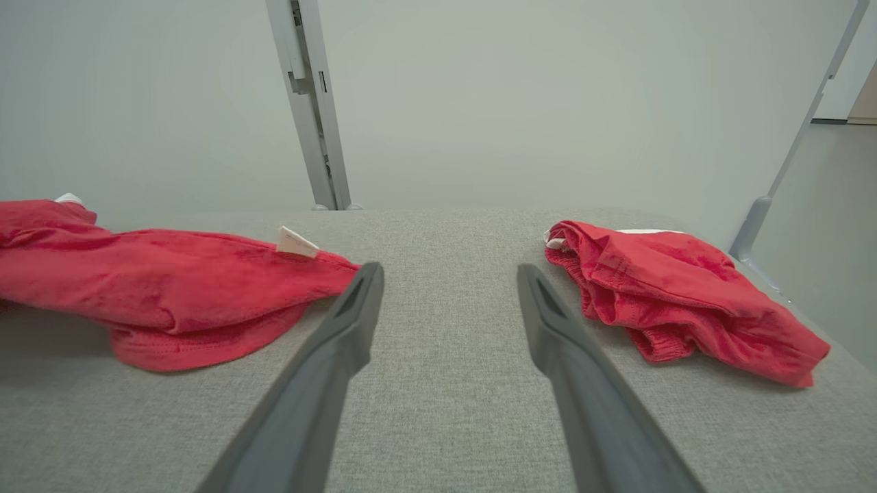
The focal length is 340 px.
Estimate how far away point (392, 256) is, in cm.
32.3
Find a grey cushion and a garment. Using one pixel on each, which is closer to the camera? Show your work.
Grey cushion: at (117, 428), depth ≈ 18.4 cm
Garment: at (196, 295), depth ≈ 20.7 cm
Comparison: 18.4 < 20.7
Closer: grey cushion
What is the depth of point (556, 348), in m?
0.078
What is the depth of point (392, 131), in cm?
66.2
